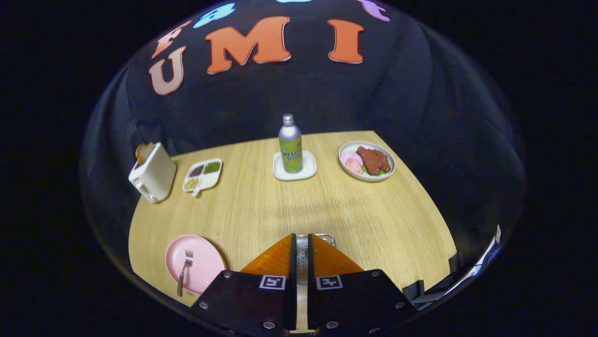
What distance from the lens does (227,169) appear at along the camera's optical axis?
0.518 m

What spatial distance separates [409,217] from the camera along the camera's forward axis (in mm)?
323

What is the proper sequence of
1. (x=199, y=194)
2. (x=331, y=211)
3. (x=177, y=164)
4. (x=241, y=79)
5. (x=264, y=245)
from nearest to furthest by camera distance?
(x=264, y=245)
(x=331, y=211)
(x=199, y=194)
(x=241, y=79)
(x=177, y=164)

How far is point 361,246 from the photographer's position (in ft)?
0.945

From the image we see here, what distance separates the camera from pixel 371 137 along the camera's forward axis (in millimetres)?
625

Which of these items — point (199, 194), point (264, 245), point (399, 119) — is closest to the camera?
point (264, 245)

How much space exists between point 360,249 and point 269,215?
0.241 metres

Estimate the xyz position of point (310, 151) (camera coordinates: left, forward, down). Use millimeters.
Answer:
(-28, 561, -97)

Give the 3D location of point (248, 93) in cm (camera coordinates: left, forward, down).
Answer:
(23.0, 53.3, -39.1)

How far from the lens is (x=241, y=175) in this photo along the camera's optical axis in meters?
0.489

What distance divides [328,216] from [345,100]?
558 mm

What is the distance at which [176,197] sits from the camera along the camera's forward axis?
413mm

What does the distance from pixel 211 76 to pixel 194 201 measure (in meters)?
0.579

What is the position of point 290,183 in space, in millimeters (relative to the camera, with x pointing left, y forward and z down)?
(36, 452, 31)

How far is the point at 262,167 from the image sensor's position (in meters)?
0.516

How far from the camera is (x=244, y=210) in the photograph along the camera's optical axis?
0.385 m

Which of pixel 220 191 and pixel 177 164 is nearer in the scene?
pixel 220 191

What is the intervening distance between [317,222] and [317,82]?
58.8 centimetres

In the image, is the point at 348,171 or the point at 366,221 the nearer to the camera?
the point at 366,221

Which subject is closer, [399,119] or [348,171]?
[348,171]

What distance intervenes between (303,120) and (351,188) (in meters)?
0.434

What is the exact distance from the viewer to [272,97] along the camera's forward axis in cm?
56.2

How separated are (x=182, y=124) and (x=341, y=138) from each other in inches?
32.22
